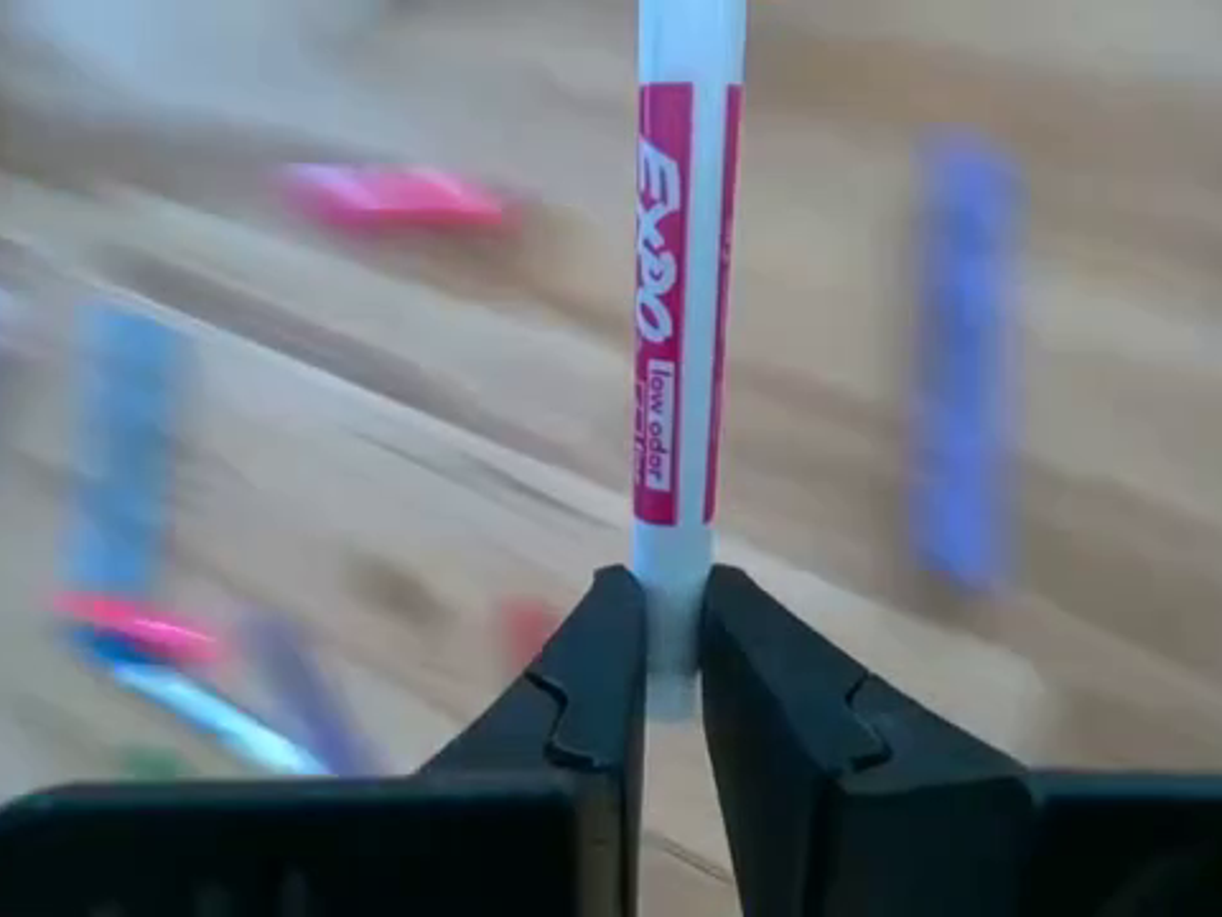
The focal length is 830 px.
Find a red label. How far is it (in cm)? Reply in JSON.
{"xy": [665, 98], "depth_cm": 8.0}
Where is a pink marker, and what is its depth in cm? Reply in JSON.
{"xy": [670, 436], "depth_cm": 9.1}
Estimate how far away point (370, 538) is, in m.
0.304
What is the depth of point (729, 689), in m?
0.083
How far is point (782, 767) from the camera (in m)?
0.068
